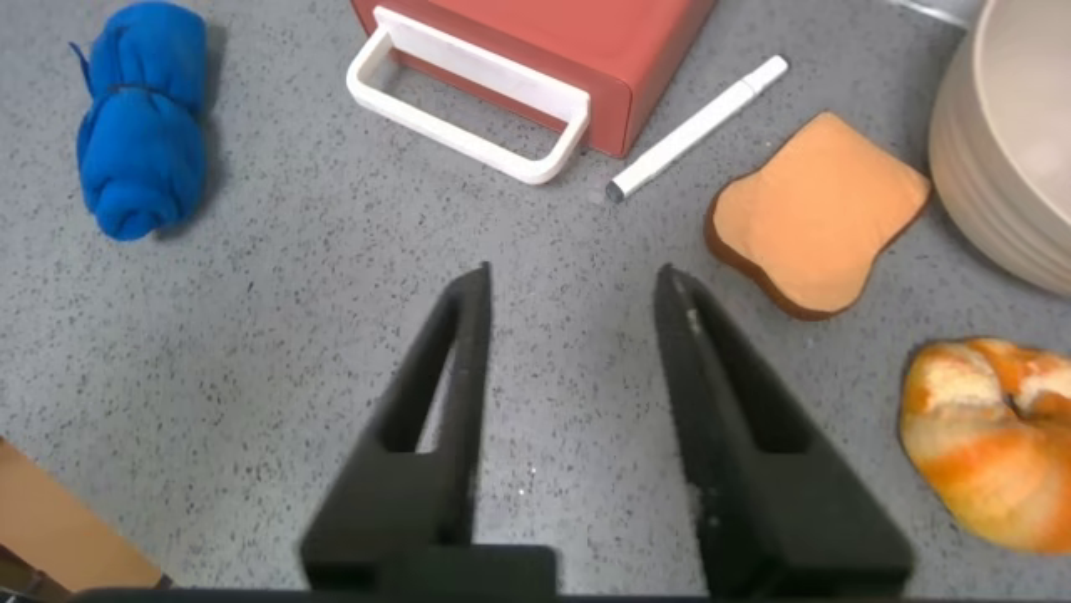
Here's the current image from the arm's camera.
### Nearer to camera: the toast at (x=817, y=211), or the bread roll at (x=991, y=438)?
The bread roll sits closer.

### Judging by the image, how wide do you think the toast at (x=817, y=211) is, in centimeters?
The toast at (x=817, y=211): about 8.3 cm.

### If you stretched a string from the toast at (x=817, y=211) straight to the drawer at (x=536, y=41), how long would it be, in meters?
roughly 0.185 m

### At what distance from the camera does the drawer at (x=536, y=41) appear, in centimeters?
The drawer at (x=536, y=41) sits about 28.9 cm away.

